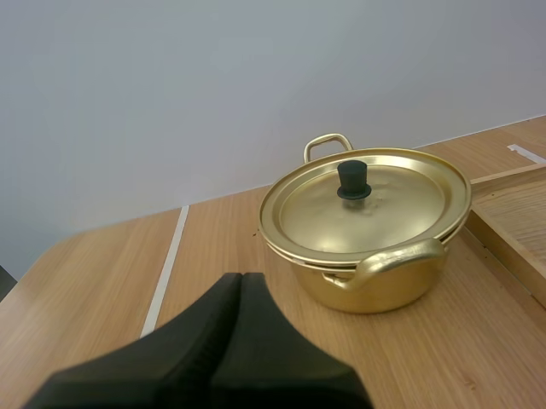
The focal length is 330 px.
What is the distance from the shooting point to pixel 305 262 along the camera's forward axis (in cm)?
23.3

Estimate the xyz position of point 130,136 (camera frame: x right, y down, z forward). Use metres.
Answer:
(-0.196, -0.089, 0.437)

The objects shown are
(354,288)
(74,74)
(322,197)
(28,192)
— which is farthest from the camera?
(28,192)

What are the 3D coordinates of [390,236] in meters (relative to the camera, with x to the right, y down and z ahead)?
(0.077, 0.023, 0.228)

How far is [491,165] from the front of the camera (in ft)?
1.329

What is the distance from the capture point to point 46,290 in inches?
15.73

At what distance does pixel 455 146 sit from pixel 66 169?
54.5 cm

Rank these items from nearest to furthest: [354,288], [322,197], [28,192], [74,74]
[354,288], [322,197], [74,74], [28,192]

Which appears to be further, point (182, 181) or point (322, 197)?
point (182, 181)

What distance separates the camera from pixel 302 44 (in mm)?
394

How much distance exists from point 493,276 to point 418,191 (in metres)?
0.095

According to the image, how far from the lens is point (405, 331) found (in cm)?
24.7

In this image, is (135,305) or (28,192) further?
(28,192)

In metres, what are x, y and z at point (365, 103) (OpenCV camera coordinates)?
(0.115, -0.134, 0.441)

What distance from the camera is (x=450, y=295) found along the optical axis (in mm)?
265

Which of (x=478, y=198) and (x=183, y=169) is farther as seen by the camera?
(x=183, y=169)

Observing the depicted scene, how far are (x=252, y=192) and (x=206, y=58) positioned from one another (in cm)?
19.1

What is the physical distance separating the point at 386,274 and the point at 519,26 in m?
0.390

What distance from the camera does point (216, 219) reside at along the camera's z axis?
1.482 ft

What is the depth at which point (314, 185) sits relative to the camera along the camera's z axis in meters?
0.323

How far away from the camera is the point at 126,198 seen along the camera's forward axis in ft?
1.599

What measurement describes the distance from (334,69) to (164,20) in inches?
8.12

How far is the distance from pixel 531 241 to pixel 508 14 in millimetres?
289
